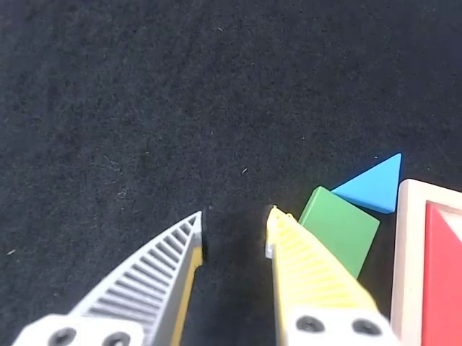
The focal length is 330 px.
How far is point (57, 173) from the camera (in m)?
0.16
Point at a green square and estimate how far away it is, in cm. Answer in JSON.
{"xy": [340, 229], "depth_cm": 15.8}
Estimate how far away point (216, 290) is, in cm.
15.3
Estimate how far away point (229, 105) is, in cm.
18.5
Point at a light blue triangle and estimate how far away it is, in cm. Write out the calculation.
Position in the image: (372, 187)
Endpoints: (365, 170), (389, 212)
Apparent span = sqrt((389 - 365)^2 + (212 - 170)^2) = 48 px
True span: about 2.4 cm
Distance from the camera = focal length * true span / apparent span = 330 * 2.4 / 48 = 16.5 cm
